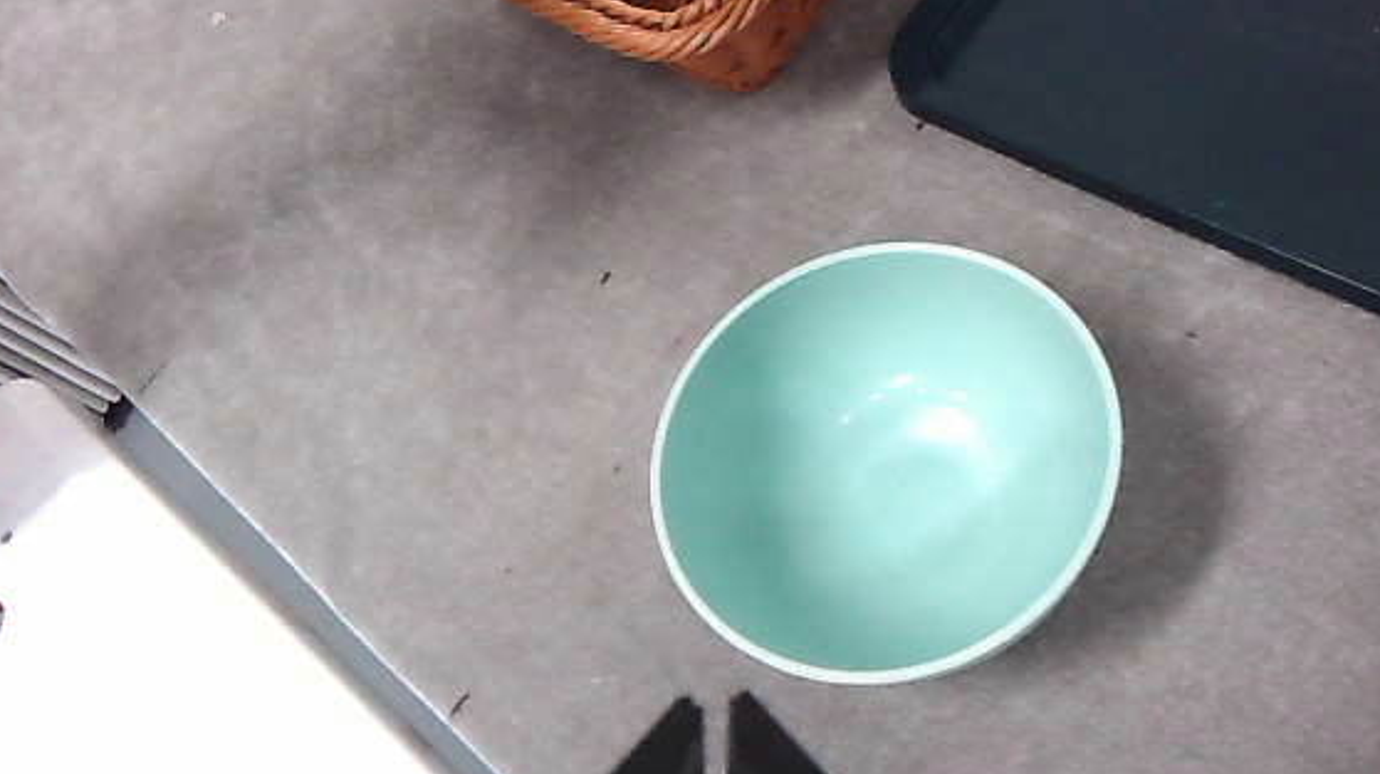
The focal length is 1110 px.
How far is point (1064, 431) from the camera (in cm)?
29.3
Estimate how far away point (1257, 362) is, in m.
0.31
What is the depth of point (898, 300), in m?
0.31
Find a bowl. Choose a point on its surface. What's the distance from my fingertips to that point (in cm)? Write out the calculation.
Where the fingertips would meet: at (718, 731), depth: about 12.3 cm
Bowl: at (889, 461), depth: about 33.5 cm
Forward = object depth - fingertip depth = 33.5 - 12.3 = 21.2 cm
Right of the fingertips: about 5.3 cm
Down from the fingertips: about -3.1 cm
Distance = sqrt(forward^2 + right^2 + down^2) = sqrt(21.2^2 + 5.3^2 + (-3.1)^2) = 22.1 cm
